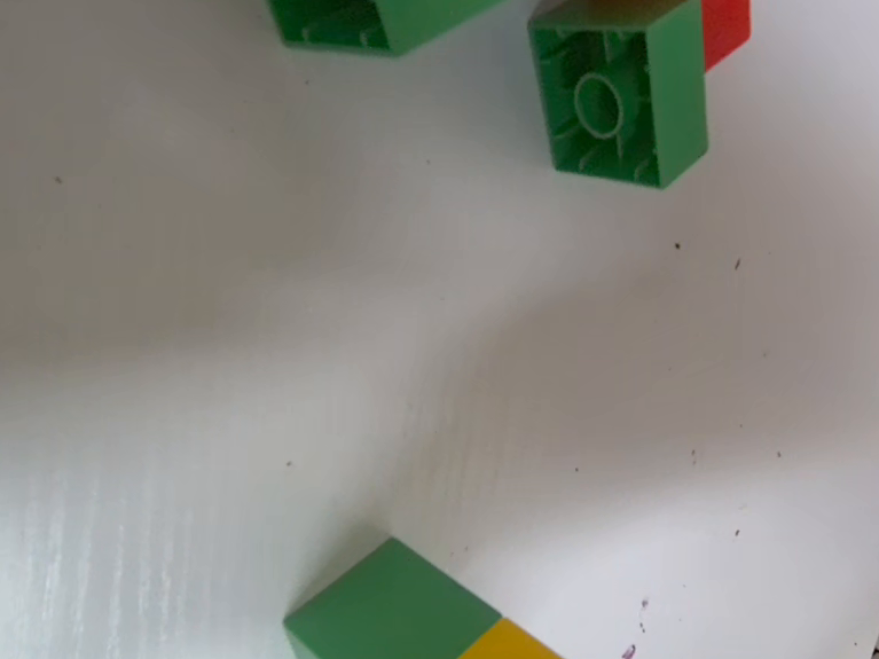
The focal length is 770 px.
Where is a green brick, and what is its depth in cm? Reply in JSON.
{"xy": [613, 44], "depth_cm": 15.6}
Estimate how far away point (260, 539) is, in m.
0.153
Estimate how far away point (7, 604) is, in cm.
12.1
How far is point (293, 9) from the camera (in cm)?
12.3
